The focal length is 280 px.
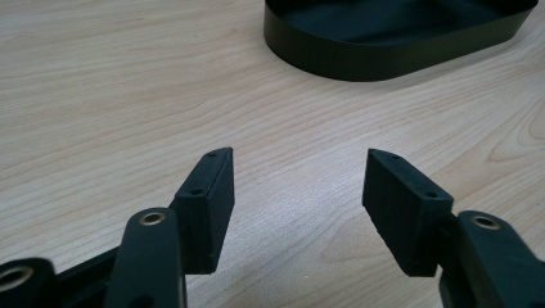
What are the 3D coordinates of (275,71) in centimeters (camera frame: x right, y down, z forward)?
(0.2, -6.7, 22.6)

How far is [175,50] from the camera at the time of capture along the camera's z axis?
24.0 cm

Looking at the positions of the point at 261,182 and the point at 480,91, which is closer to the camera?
the point at 261,182

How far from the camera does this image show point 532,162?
0.172 m

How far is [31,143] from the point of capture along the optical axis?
0.165 metres

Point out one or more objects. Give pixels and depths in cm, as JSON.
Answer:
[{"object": "tray", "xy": [387, 53], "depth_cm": 20.6}]

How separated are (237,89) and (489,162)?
6.79 inches

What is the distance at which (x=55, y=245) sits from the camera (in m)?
0.126

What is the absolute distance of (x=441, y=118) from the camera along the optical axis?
19.6cm

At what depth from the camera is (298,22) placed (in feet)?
0.917

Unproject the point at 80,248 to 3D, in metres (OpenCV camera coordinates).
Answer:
(-0.087, 0.043, 0.126)

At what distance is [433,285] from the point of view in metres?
0.122

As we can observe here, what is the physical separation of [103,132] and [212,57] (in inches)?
4.24

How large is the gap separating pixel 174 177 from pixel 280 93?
0.099m

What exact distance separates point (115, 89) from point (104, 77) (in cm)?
1.9

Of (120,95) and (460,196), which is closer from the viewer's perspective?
(460,196)

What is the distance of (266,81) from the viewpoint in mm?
216

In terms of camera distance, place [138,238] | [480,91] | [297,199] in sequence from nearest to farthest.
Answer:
1. [138,238]
2. [297,199]
3. [480,91]
